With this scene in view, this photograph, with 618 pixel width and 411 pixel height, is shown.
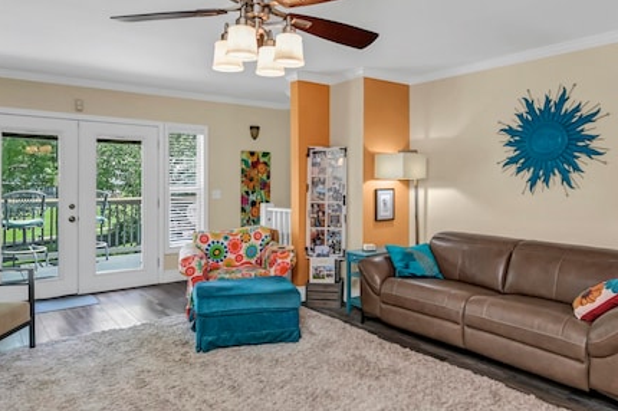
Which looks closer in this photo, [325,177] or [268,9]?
[268,9]

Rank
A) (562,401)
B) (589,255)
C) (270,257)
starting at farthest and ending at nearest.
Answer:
(270,257) → (589,255) → (562,401)

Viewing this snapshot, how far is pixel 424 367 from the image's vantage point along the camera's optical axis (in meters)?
3.31

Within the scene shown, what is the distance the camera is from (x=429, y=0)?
299cm

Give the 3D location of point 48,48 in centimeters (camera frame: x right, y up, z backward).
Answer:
(-227, 137, -408)

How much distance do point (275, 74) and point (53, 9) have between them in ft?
6.03

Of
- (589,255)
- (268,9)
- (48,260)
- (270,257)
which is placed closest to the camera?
(268,9)

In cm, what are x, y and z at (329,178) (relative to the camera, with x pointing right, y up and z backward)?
(23, 29, -510)

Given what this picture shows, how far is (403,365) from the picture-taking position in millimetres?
3340

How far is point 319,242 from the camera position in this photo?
16.8 feet

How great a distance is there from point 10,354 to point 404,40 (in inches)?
155

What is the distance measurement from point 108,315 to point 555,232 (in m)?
4.25

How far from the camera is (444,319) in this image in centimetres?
364

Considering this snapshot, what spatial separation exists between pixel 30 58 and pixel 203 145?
89.5 inches

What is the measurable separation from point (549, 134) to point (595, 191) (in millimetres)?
617

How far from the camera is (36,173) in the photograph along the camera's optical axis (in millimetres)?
5154

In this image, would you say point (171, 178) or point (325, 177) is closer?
point (325, 177)

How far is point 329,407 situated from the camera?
277 centimetres

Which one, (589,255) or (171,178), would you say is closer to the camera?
(589,255)

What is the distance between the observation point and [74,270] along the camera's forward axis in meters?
5.43

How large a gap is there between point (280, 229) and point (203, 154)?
5.19 feet

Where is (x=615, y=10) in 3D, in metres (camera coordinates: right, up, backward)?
(2.10, 1.33, -3.11)

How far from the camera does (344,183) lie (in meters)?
5.07
